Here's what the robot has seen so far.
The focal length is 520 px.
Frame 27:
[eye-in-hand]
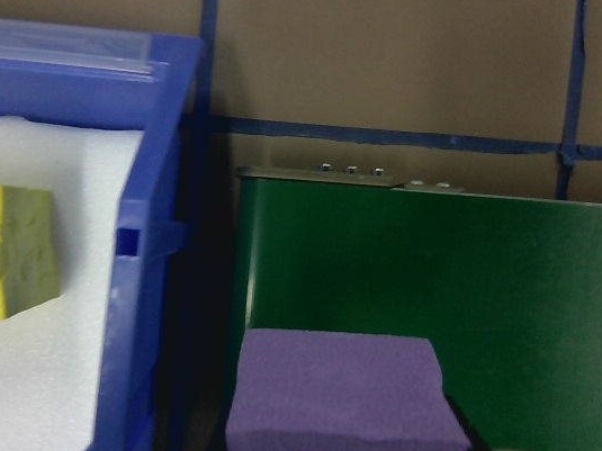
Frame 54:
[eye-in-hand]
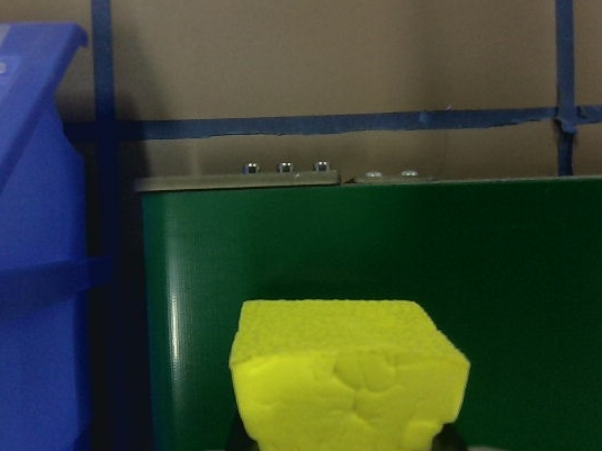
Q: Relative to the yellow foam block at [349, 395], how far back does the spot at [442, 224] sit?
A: 0.090 m
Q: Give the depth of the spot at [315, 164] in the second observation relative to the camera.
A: 0.301 m
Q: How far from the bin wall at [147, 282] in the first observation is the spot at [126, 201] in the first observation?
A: 0.041 m
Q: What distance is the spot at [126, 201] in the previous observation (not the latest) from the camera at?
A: 0.218 m
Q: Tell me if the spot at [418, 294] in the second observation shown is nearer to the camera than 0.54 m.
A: Yes
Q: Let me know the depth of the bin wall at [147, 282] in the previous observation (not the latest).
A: 0.237 m
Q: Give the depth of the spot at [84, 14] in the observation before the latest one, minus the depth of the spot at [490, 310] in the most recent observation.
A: 0.124 m
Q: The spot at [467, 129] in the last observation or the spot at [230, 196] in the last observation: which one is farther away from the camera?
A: The spot at [467, 129] in the last observation
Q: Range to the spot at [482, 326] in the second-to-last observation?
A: 0.294 m
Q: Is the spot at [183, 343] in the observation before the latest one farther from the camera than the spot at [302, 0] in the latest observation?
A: Yes
